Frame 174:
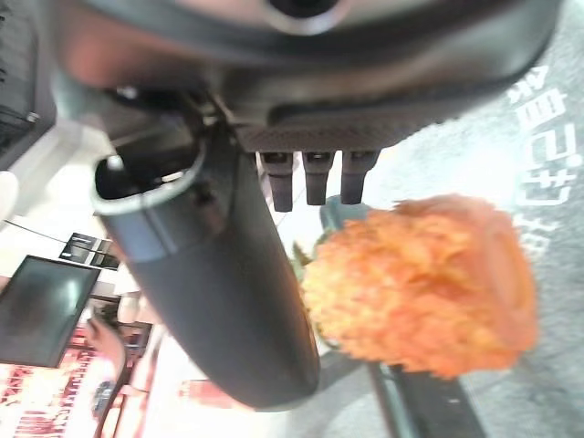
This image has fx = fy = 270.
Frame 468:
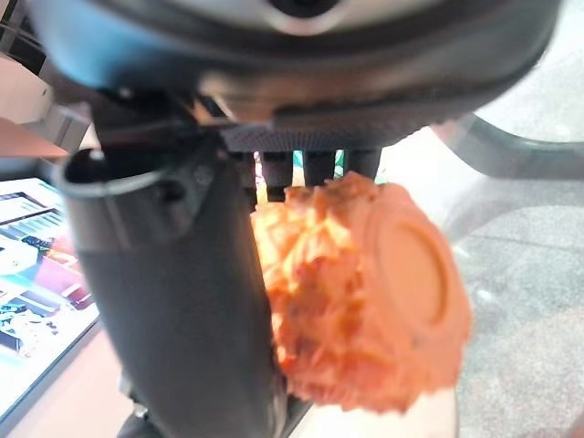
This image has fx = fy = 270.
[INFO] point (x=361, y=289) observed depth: 85 mm
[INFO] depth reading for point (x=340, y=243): 89 mm
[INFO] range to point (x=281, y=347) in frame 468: 87 mm
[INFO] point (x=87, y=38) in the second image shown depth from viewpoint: 42 mm
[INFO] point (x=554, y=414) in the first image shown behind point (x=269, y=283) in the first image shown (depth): 52 mm
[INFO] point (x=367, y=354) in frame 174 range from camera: 124 mm
